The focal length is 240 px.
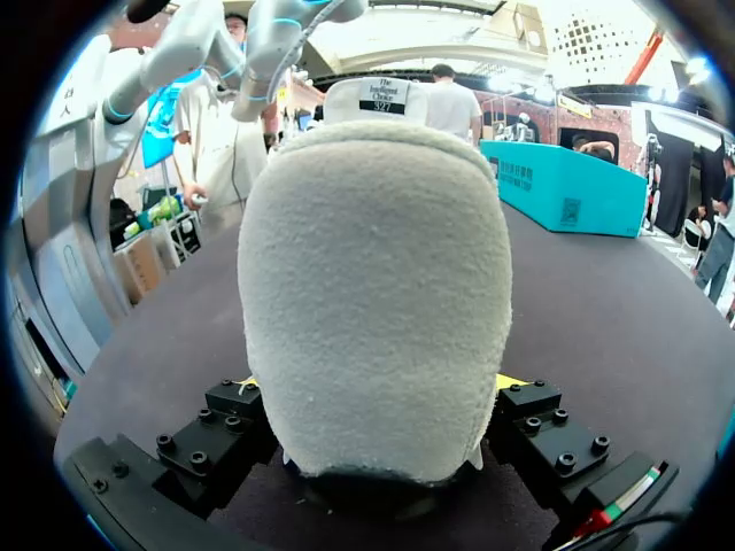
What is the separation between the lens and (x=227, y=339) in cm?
16.9

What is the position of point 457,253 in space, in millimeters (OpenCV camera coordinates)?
(14, -6, 45)

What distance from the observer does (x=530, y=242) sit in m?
0.29

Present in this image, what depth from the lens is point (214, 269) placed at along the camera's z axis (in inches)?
11.41

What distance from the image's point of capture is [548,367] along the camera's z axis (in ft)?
0.41

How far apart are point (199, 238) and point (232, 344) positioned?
7.037 feet

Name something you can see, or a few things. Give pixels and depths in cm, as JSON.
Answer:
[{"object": "teal shoebox", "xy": [563, 185], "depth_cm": 27.6}, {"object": "off-white shoe", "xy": [373, 299], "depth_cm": 4.5}]

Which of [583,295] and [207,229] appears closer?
[583,295]

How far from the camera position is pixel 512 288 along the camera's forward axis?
203 millimetres

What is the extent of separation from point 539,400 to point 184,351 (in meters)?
0.25

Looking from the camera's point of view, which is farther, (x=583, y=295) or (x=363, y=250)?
(x=583, y=295)

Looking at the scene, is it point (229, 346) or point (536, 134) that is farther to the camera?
point (536, 134)

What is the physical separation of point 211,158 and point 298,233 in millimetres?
1050

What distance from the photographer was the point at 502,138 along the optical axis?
12.464 ft

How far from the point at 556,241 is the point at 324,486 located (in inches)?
15.05

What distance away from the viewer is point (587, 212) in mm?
292

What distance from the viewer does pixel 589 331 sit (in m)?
0.14

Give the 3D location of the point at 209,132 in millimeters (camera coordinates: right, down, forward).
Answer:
(-709, -609, 645)
